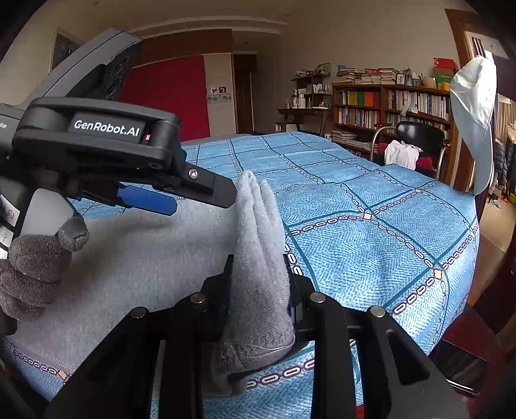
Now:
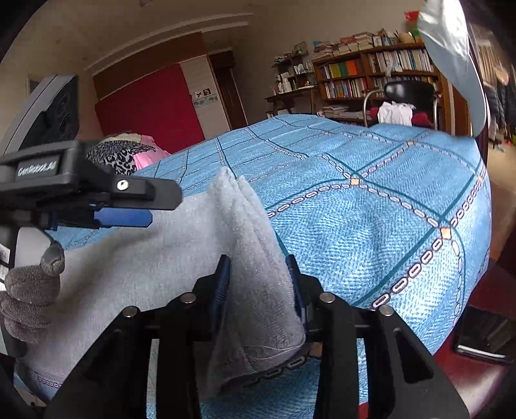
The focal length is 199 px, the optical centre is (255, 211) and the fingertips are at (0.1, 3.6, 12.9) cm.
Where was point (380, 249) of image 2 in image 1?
[386, 278]
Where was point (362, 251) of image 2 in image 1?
[372, 277]
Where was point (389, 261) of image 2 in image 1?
[392, 288]
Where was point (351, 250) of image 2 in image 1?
[363, 275]
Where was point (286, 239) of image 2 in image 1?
[310, 257]
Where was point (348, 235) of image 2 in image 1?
[361, 262]
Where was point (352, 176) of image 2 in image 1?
[366, 210]
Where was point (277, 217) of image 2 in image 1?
[302, 235]
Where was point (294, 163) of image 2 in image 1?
[312, 186]
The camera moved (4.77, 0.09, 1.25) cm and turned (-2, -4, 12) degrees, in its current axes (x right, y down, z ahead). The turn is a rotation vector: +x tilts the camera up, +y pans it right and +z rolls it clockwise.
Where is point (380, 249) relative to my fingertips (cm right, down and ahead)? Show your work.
In image 1: (386, 278)
Lens distortion: too large to triangulate
Depth: about 13.3 cm
Right of the camera: about 9.8 cm
Down from the camera: about 3.0 cm
From the fingertips = (right, down, depth) - fingertips = (9.8, 3.0, 13.3) - (0.1, 3.6, 12.9) = (9.7, -0.6, 0.4) cm
Between the fingers? no
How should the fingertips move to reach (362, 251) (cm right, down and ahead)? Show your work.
In image 1: (372, 277)
Lens distortion: too large to triangulate
Depth: about 13.9 cm
Right of the camera: about 8.5 cm
Down from the camera: about 3.2 cm
From the fingertips = (right, down, depth) - fingertips = (8.5, 3.2, 13.9) - (0.1, 3.6, 12.9) = (8.4, -0.4, 1.0) cm
Between the fingers? no
